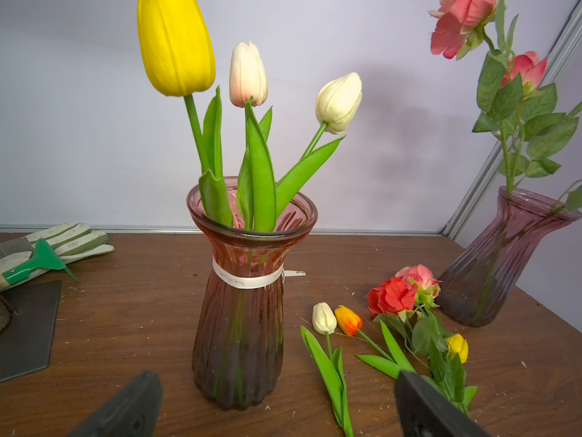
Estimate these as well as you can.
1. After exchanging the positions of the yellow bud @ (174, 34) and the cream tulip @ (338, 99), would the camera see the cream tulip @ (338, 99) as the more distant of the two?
no
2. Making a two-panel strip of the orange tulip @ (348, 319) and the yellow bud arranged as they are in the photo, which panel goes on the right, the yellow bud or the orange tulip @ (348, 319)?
the orange tulip
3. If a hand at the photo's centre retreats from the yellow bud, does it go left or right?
right
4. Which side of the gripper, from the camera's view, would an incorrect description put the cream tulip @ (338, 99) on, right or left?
left
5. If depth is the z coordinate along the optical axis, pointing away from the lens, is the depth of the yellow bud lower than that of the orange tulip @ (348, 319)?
yes
